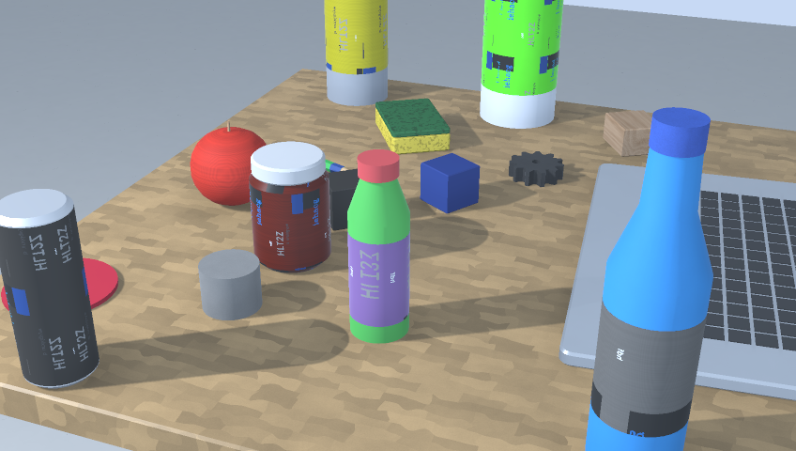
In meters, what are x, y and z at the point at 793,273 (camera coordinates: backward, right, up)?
(-0.811, 0.328, -0.040)

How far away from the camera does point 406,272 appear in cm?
72.6

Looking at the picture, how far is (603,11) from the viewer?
5156 millimetres

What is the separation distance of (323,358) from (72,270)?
7.42 inches

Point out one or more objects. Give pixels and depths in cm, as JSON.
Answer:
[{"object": "sponge", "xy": [412, 126], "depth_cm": 106.3}, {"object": "gear", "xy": [536, 168], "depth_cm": 98.9}]

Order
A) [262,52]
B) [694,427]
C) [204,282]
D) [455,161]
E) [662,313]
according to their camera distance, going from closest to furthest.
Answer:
1. [662,313]
2. [694,427]
3. [204,282]
4. [455,161]
5. [262,52]

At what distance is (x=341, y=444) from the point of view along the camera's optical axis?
2.088ft

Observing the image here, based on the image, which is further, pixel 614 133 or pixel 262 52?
pixel 262 52

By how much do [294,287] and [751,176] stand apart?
50.5 cm

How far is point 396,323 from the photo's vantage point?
0.736 metres

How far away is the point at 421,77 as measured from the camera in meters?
4.201

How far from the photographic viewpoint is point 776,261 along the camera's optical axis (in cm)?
82.7

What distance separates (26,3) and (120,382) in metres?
5.088

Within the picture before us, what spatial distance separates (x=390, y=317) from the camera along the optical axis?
730 millimetres

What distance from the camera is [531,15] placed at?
3.505 feet

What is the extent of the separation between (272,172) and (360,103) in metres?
0.421

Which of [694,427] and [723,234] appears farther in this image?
[723,234]

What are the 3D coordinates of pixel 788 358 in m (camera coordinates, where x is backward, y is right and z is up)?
(-0.703, 0.281, -0.095)
